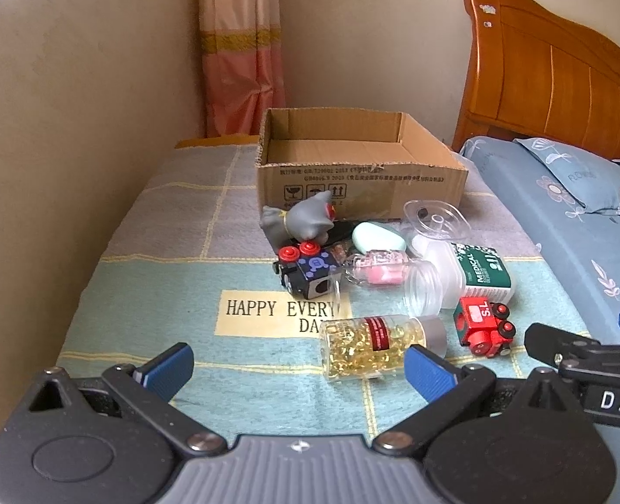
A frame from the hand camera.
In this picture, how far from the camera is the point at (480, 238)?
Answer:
It's 37.7cm away.
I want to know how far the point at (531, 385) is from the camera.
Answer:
Roughly 7.3cm.
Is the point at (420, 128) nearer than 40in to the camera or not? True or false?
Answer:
true
